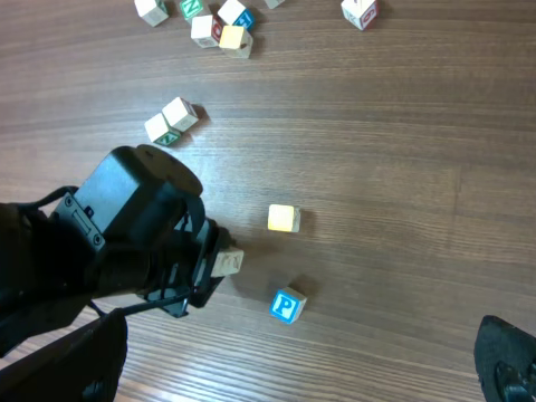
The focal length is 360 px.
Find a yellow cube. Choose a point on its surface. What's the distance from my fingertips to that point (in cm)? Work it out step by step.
Where the fingertips would meet: at (300, 333), depth ≈ 9.5 cm
Yellow cube: at (284, 216), depth ≈ 42.4 cm
Forward = object depth − fingertip depth = 42.4 − 9.5 = 32.9 cm
Right of the fingertips ≈ -2.0 cm
Down from the fingertips ≈ -1.6 cm
Total distance = √(forward² + right² + down²) = √(32.9² + (-2.0)² + (-1.6)²) = 33.0 cm
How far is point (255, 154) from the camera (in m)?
0.476
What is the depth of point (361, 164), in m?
0.434
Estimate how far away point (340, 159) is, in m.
0.442
